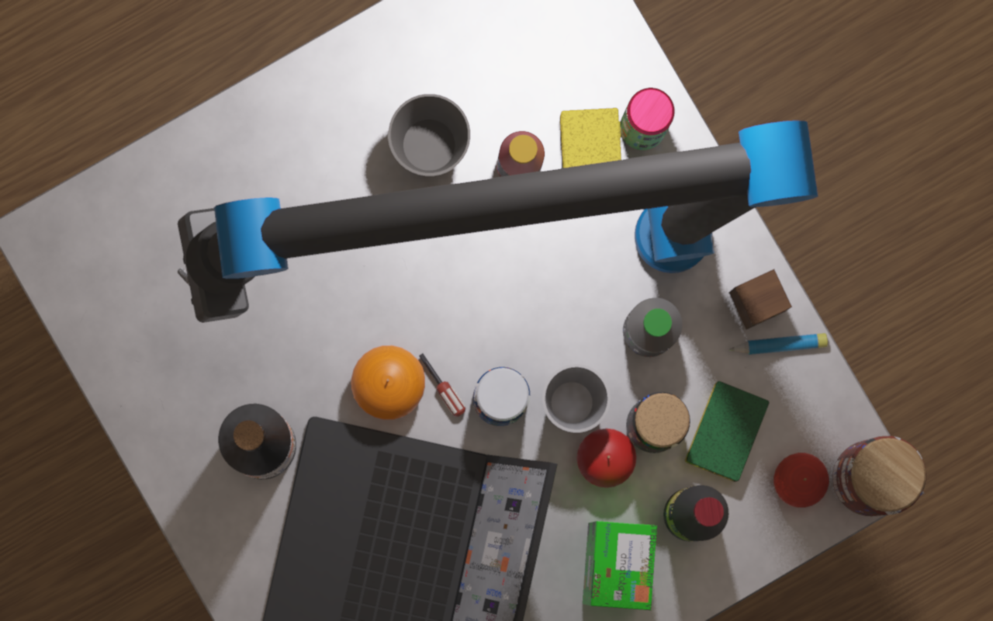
What depth does the camera see the jar at x=658, y=422 at (m)? Number only.
3.40
Figure out the depth difference between the point at x=919, y=390 and the closer box at x=619, y=565
In m, please. Number only.
1.09
How far apart, point to point, are the point at x=924, y=496 and the bottle at x=696, y=513 (m)? Number only.
1.20
Judge whether the can at x=647, y=118 lies more than 8.2 m away from the camera.
No.
Order the point at x=924, y=496 and the bottle at x=696, y=513 by distance to the camera: which is closest?
bottle at x=696, y=513
How far off is the point at x=921, y=487 from whoever took this picture (m)? Number only.
3.39
For this image, determine the depth of the point at x=478, y=358. In m, please. Number only.
3.53
From the jar at x=658, y=422, how far is the point at x=921, y=487 (m)? Number only.
0.29
